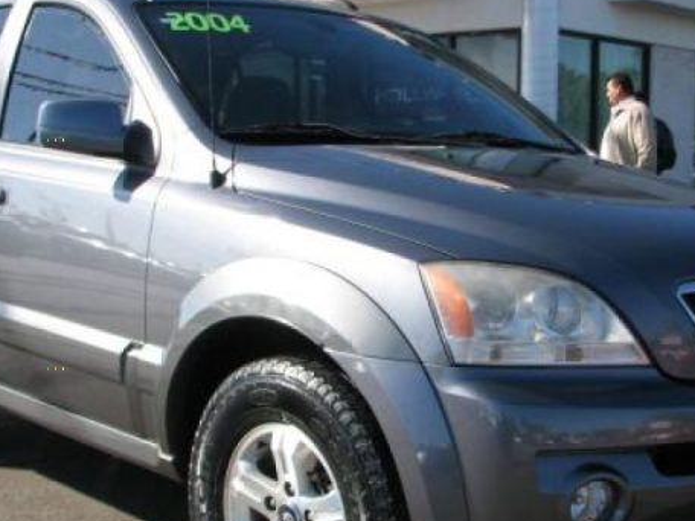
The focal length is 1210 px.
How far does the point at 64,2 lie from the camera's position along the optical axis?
436 cm

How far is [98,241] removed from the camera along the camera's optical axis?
3.78m

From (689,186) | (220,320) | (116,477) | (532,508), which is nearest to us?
(532,508)

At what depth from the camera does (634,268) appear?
2.95 meters

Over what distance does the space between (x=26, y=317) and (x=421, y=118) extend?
1501 millimetres

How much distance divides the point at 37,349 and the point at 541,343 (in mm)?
1905

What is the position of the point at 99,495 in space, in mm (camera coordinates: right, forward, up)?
(-973, 4751, -925)

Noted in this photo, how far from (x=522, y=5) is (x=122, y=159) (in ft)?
35.5

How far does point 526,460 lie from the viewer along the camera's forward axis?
270cm

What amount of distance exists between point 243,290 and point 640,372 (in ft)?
3.46

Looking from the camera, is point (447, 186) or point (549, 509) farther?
point (447, 186)

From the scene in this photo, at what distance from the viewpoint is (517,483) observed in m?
2.70

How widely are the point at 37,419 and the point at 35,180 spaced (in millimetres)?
819

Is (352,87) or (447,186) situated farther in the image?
(352,87)

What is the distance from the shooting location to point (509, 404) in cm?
273

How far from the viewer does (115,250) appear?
3716 mm

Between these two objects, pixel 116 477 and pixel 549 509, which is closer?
pixel 549 509

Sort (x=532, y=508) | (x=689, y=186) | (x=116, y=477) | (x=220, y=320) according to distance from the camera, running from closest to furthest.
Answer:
(x=532, y=508) → (x=220, y=320) → (x=689, y=186) → (x=116, y=477)

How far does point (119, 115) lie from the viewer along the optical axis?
3.73 metres

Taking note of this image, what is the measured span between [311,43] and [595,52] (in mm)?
11436

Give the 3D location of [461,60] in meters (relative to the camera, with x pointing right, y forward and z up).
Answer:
(0.45, 4.86, 0.80)

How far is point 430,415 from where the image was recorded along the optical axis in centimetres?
277

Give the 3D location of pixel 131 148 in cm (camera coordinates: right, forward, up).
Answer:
(-66, 372, 34)
